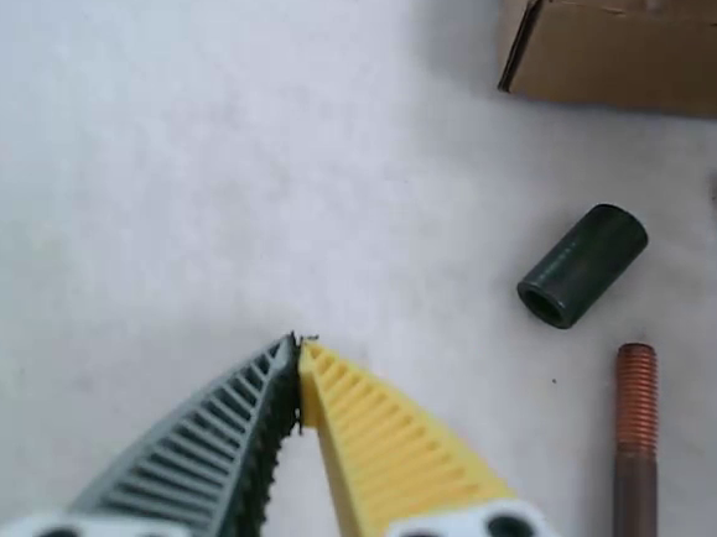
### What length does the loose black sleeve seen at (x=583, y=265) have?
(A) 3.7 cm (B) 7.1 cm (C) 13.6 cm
A

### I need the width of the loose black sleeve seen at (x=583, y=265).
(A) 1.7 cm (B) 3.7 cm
A

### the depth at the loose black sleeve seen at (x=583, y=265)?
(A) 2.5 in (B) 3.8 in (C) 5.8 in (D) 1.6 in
C

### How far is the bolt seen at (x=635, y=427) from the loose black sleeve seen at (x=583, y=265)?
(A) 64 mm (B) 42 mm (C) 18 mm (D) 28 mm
B

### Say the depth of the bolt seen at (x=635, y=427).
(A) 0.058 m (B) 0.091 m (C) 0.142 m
C

